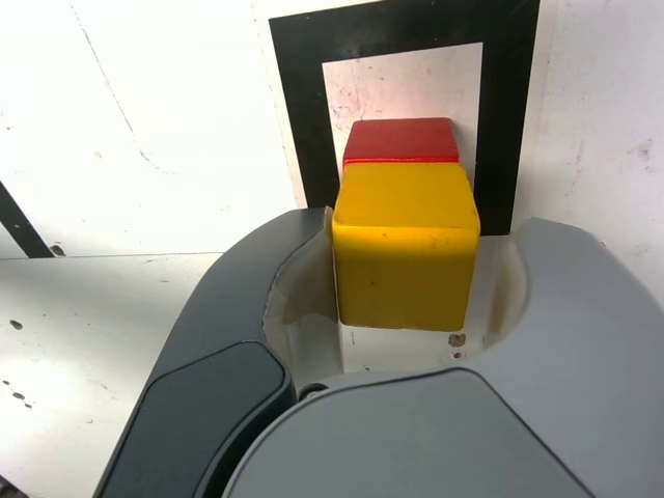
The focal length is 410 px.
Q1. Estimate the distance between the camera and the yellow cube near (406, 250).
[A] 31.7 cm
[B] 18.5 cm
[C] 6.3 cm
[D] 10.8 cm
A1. D

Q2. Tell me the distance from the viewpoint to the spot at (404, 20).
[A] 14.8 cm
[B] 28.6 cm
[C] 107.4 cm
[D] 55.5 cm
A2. A

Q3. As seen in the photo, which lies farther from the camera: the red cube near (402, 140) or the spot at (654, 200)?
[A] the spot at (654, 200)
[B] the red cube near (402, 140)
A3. A

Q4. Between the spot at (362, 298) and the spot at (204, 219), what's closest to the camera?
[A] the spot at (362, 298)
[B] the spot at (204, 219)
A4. A

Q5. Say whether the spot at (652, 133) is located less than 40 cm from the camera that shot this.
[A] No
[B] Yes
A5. B

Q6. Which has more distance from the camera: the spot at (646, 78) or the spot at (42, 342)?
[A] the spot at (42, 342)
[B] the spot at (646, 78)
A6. A

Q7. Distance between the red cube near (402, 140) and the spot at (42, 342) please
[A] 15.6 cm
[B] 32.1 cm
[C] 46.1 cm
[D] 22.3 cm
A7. B

